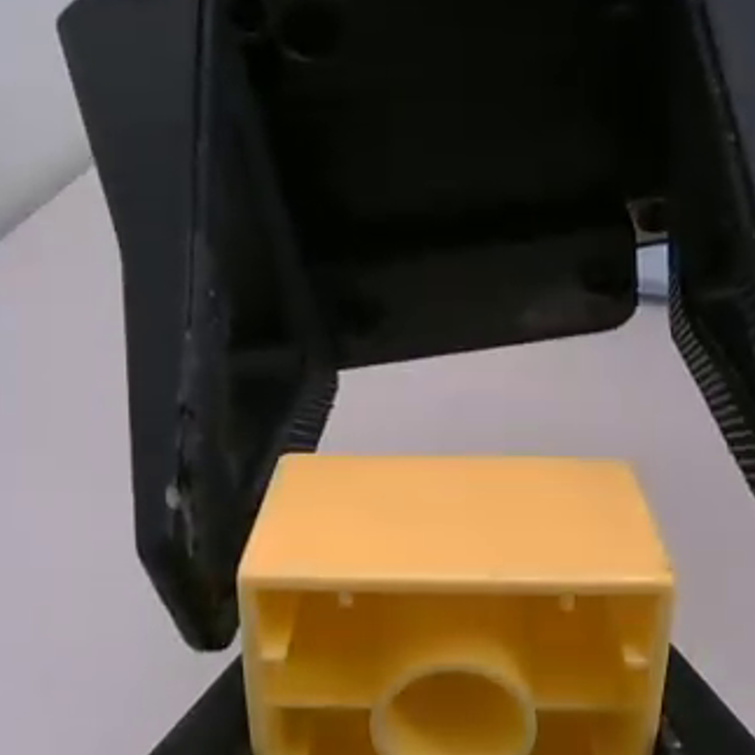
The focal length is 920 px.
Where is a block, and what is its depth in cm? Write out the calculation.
Pixel: (459, 592)
Endpoints: (244, 680), (662, 680)
Apparent span = 662 − 244 = 418 px
Real span ≈ 3.2 cm
Depth = focal length × real span / apparent span = 920 × 3.2 / 418 = 7.0 cm
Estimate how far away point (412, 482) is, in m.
0.081
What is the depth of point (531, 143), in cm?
13.4
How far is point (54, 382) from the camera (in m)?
0.444
